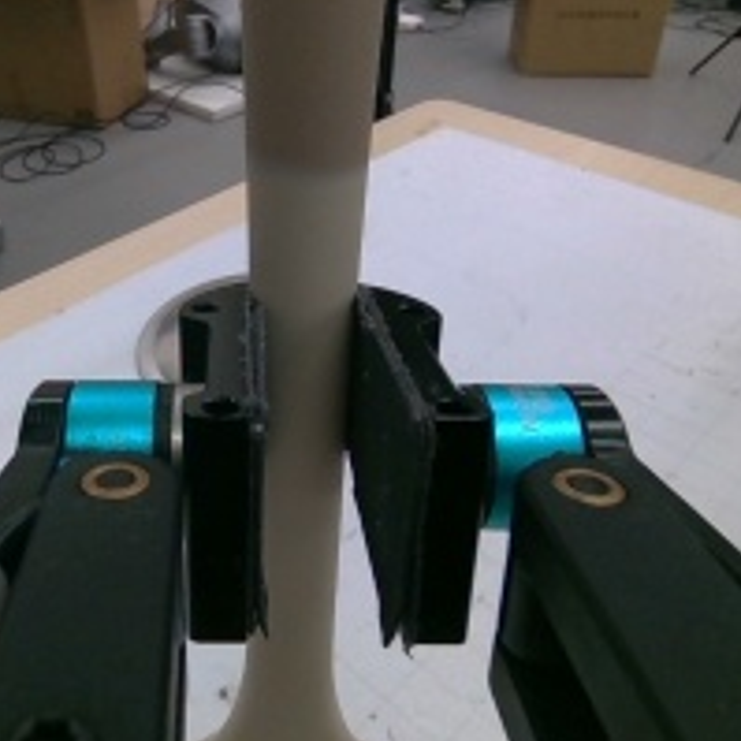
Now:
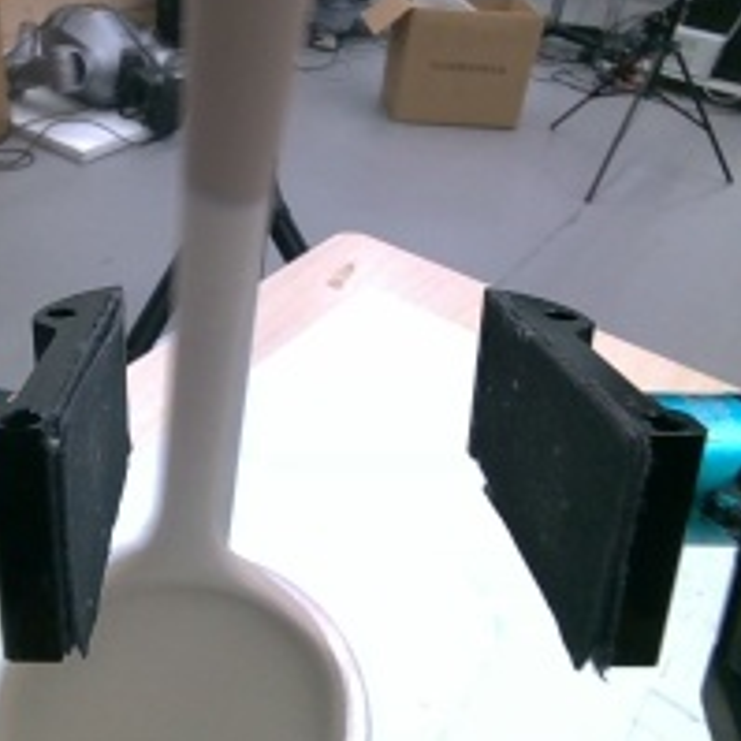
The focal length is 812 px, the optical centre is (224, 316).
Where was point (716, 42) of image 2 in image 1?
out of view
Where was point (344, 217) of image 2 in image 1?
hidden
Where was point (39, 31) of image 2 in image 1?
[173, 5]
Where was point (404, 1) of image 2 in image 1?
out of view
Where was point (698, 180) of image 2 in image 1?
out of view
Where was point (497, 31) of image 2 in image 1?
out of view
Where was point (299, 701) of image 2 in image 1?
hidden
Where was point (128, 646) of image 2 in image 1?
hidden
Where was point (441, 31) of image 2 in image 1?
out of view
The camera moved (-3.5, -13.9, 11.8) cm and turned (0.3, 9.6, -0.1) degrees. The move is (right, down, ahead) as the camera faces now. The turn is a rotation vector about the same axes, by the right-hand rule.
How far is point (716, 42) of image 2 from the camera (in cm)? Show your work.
In image 1: out of view, so can't triangulate
Depth ~ 294.7 cm
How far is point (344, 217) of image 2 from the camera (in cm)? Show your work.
In image 1: hidden, so can't triangulate
Depth ~ 207.2 cm
